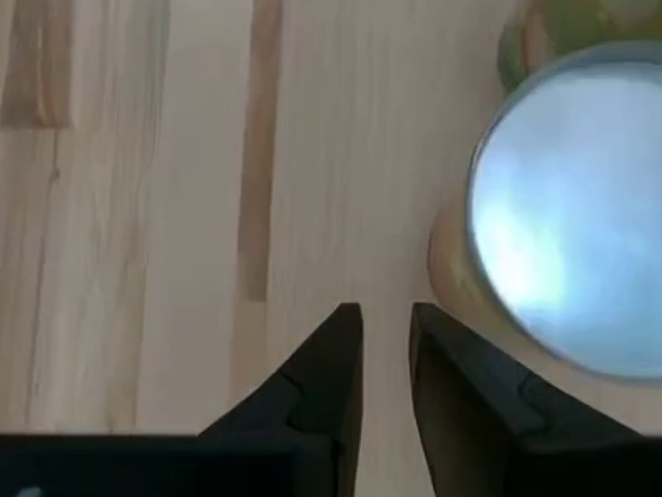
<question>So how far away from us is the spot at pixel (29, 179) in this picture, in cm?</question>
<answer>27 centimeters</answer>
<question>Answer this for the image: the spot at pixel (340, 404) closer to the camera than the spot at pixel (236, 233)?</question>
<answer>yes</answer>
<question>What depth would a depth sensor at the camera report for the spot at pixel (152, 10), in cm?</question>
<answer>28 centimeters</answer>
